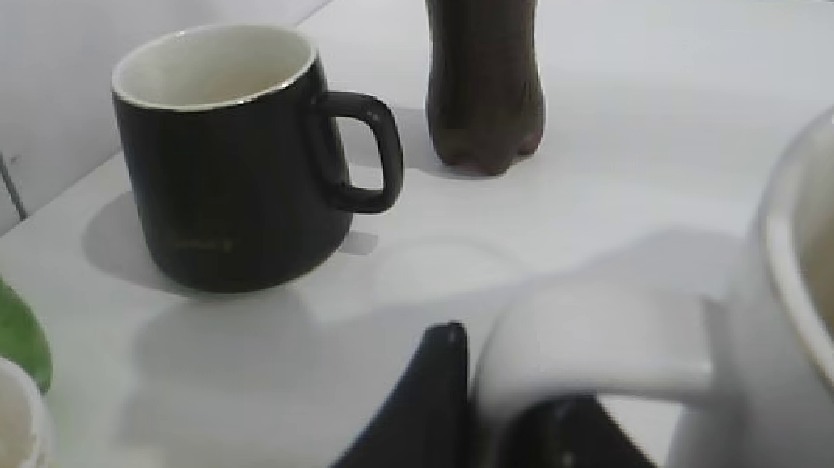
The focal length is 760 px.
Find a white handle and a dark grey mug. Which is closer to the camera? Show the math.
White handle: pixel (596, 335), depth ~ 8.9 cm
Dark grey mug: pixel (231, 157), depth ~ 29.2 cm
Depths: 8.9 < 29.2
Closer: white handle
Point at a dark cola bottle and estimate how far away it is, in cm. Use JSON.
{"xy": [480, 3], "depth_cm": 34.5}
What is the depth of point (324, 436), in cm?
26.3
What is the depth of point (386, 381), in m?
0.28
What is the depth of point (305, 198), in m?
0.32
